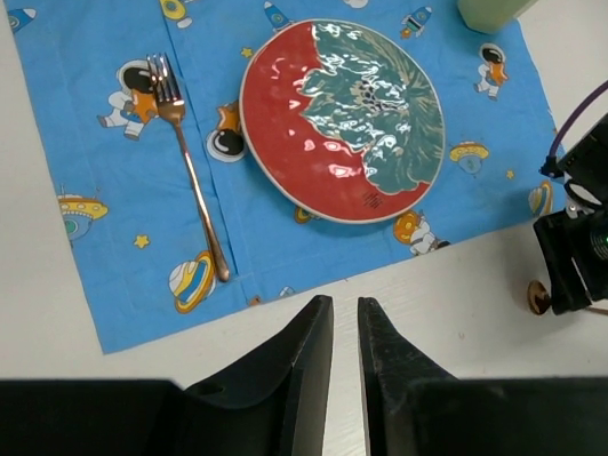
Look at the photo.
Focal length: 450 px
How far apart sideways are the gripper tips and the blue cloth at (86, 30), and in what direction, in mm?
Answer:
238 millimetres to the left to line up with the blue cloth at (86, 30).
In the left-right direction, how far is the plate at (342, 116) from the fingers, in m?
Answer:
Close to 0.011 metres to the left.
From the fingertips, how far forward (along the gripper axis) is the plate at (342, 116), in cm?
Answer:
The plate at (342, 116): 32.1 centimetres.
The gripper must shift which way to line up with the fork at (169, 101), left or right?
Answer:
left
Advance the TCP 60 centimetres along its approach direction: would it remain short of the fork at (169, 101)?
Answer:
Nope
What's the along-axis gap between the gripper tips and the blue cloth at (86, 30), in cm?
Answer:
Roughly 32.6 centimetres.
